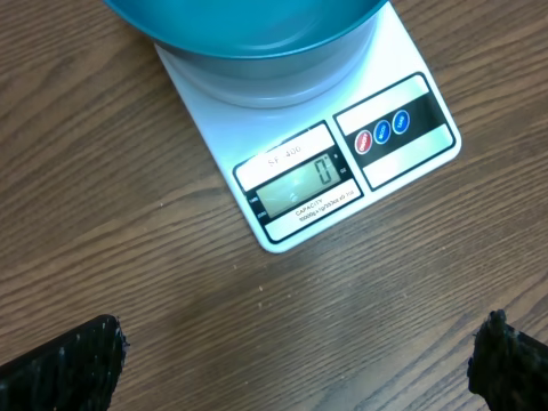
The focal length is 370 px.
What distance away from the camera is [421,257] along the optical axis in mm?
247

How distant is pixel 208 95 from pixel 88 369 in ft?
0.608

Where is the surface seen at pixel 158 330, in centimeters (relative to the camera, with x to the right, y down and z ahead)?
(-7.5, 8.2, 24.9)

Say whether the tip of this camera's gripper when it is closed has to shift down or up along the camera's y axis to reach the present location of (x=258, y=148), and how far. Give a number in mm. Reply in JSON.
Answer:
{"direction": "up", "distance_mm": 69}

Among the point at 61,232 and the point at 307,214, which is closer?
the point at 307,214

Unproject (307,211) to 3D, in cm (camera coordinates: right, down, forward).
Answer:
(2.2, 0.4, 23.6)

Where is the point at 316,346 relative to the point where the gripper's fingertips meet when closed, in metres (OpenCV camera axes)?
(0.022, 0.060, 0.150)

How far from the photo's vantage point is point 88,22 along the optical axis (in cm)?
26.8

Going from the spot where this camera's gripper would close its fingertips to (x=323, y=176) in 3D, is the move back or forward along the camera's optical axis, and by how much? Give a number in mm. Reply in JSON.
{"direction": "forward", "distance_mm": 141}

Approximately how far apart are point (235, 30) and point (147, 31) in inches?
2.98

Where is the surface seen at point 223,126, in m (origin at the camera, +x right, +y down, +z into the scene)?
(-0.031, -0.050, 0.236)

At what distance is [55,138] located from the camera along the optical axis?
26.2 cm

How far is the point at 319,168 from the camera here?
0.772 feet

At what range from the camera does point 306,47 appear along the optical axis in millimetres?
155

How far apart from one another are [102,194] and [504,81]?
0.965 feet

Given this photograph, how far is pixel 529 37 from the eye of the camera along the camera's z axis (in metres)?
0.258

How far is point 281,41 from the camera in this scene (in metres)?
0.213

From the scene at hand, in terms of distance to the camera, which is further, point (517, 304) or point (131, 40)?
point (131, 40)

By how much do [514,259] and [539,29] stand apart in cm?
17.3

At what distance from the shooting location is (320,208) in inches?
9.29

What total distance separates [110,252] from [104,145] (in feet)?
0.238

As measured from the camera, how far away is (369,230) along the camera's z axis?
0.820ft

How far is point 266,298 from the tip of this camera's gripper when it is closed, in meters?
0.156

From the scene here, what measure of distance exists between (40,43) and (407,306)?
0.310 m

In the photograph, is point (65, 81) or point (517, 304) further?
point (65, 81)
